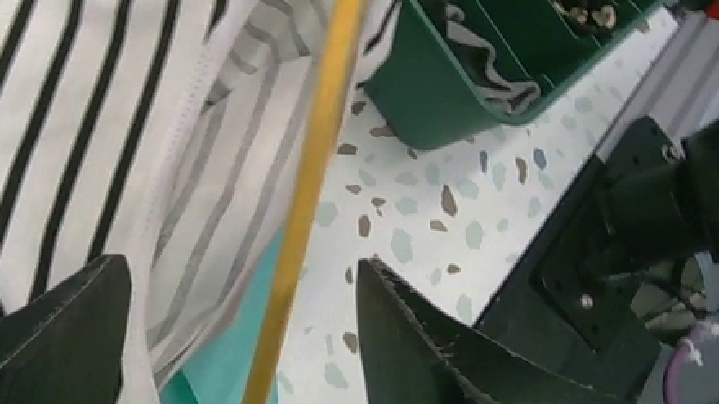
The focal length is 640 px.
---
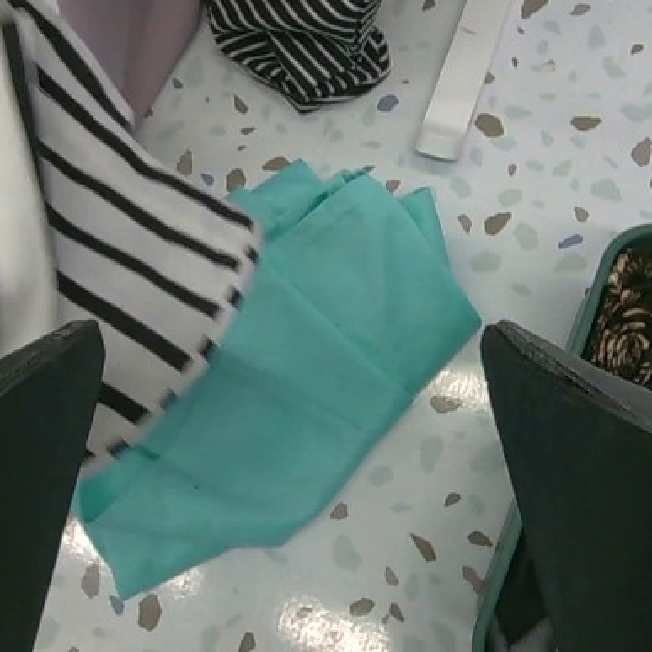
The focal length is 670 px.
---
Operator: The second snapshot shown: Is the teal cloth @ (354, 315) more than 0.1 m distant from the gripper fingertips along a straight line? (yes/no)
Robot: yes
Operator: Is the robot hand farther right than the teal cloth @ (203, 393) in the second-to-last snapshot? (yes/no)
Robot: yes
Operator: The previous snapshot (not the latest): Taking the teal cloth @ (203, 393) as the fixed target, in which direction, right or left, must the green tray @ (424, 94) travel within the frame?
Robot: left
